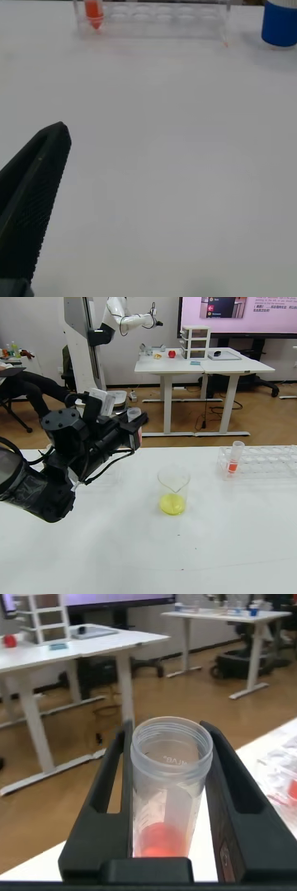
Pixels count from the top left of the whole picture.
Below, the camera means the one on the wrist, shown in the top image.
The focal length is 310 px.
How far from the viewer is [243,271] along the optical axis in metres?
0.23

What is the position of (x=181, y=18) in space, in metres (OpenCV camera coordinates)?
(0.054, -0.206, 0.480)

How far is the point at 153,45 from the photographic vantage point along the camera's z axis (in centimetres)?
48.6

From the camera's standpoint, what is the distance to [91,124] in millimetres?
349

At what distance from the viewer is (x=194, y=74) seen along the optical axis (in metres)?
0.42

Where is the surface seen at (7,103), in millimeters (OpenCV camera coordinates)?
(-170, -54, 379)

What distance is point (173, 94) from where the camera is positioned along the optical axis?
1.276 ft

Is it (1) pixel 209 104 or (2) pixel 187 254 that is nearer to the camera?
(2) pixel 187 254

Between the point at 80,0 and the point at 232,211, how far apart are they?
0.41 metres

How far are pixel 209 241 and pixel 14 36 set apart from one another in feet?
1.51

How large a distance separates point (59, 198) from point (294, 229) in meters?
0.20

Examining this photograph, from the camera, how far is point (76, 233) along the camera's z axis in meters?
0.25

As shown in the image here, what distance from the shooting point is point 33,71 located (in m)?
0.43

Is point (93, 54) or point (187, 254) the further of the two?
point (93, 54)

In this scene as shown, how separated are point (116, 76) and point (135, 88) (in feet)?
0.12

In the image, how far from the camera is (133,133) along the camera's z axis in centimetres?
33.7

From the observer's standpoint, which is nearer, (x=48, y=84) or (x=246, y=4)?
(x=48, y=84)
